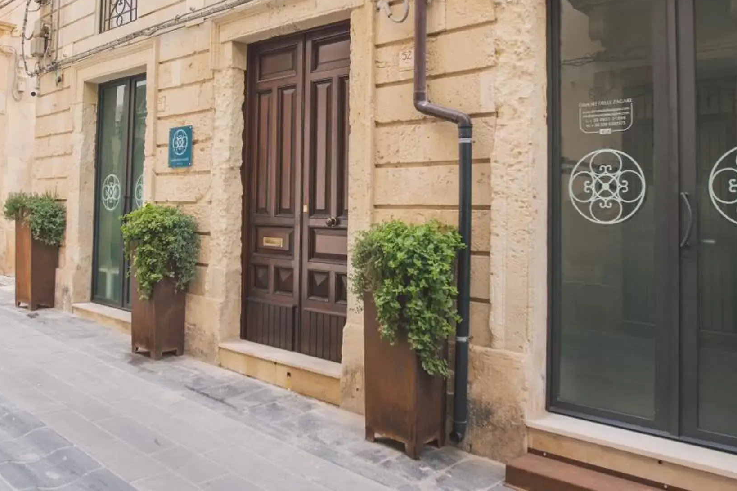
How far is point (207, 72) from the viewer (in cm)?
570

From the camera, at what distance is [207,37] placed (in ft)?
18.5

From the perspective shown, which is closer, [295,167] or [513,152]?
[513,152]

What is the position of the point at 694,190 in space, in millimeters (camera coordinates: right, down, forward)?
(1717, -310, 3474)

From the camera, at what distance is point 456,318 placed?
3865mm

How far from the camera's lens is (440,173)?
13.6 feet

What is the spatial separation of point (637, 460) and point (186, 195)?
4.36 metres

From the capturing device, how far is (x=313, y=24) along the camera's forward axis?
5010 millimetres

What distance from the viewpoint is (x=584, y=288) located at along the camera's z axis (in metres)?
3.89

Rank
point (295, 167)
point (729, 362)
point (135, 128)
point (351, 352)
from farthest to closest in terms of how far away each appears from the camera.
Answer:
point (135, 128) > point (295, 167) > point (351, 352) > point (729, 362)

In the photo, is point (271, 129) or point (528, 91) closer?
point (528, 91)

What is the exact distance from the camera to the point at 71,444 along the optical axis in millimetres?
3745

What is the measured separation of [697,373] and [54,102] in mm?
7859

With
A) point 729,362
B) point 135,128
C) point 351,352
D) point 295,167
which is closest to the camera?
point 729,362

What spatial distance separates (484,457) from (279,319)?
223 cm

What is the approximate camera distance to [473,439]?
3.99 meters

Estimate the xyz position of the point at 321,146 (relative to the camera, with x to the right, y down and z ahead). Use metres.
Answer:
(-0.42, -0.85, 5.15)

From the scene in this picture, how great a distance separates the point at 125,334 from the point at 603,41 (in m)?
5.44

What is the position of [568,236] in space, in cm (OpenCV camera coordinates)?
(120, -7, 393)

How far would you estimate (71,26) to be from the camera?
7.52 metres

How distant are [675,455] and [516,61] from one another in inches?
89.9

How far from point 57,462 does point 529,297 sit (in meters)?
2.89

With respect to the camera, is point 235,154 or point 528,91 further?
point 235,154
